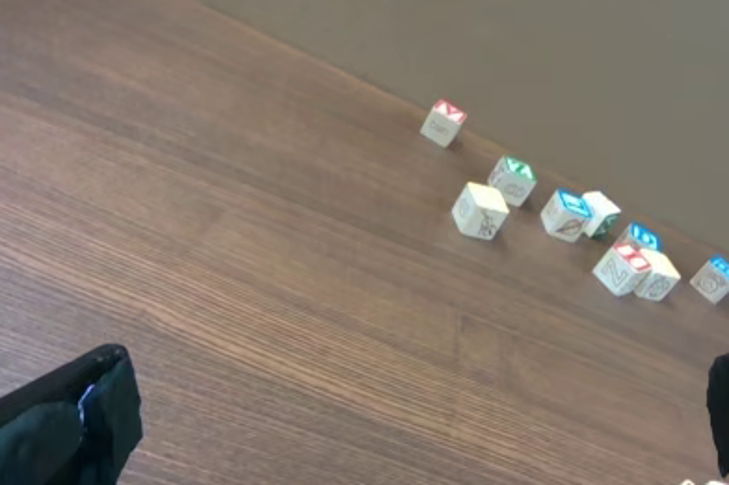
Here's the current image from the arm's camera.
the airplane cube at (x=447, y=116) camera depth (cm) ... 57
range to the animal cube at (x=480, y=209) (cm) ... 46
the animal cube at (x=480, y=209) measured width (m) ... 0.04
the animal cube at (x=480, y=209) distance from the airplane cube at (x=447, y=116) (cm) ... 13
